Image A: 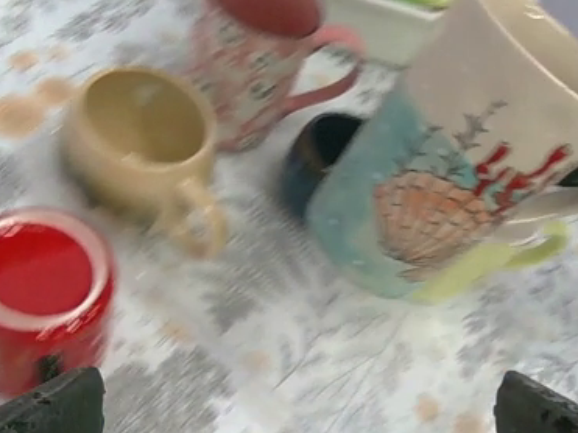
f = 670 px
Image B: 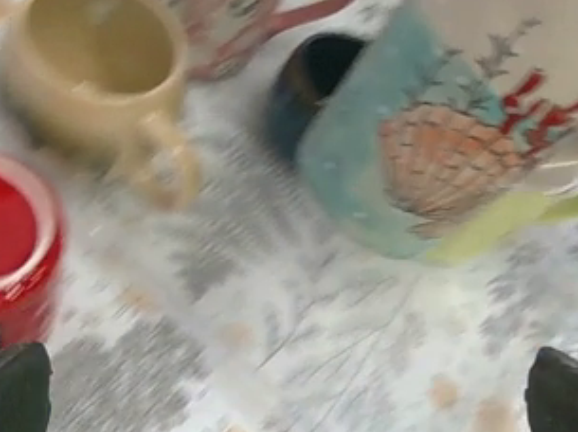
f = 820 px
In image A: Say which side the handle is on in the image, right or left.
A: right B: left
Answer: B
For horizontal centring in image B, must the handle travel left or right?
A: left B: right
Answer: B
